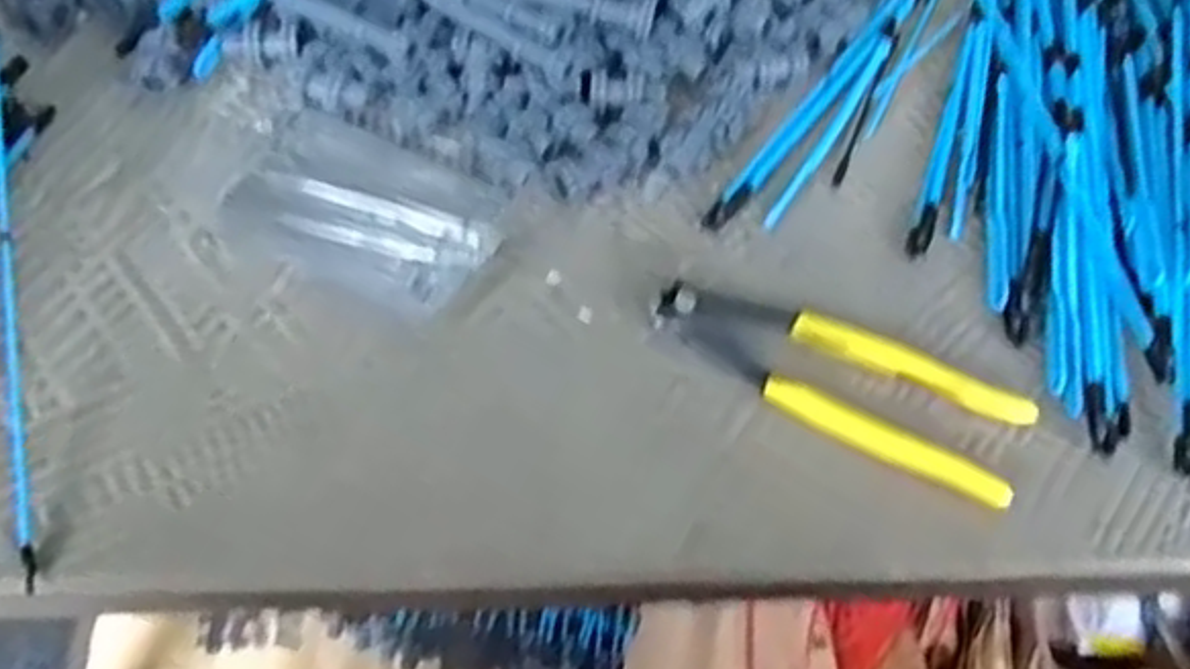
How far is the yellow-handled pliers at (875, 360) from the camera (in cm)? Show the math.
Edges: (654, 324), (1006, 480)
Physical span across the view ≈ 16.6 cm
Span in pixels = √((1006 - 654)² + (480 - 324)²) = 385 px
Focal length ≈ 1200 px
Depth = focal length × physical span / span in pixels = 1200 × 16.6 / 385 = 51.7 cm
